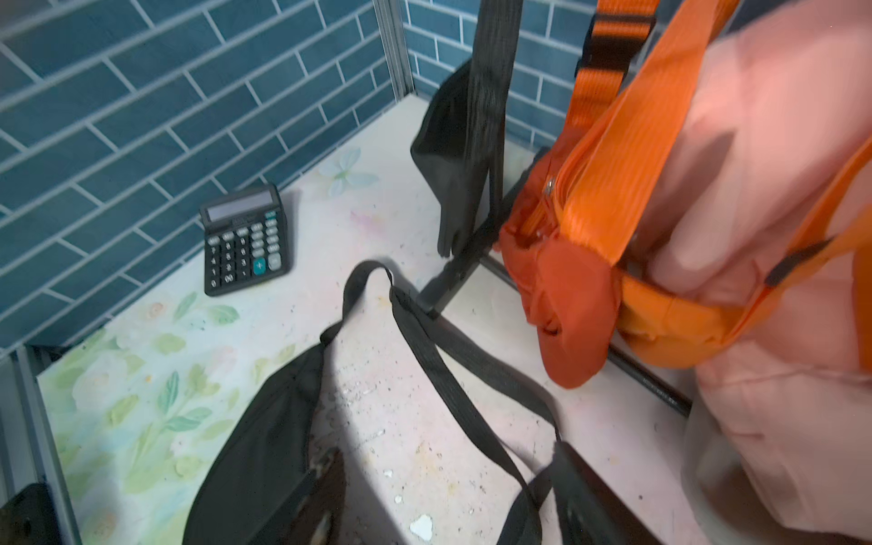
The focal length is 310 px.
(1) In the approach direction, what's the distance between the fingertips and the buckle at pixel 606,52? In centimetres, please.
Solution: 25.1 centimetres
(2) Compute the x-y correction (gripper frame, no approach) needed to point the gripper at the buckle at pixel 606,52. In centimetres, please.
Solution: 13.9 centimetres to the right / 13.5 centimetres up
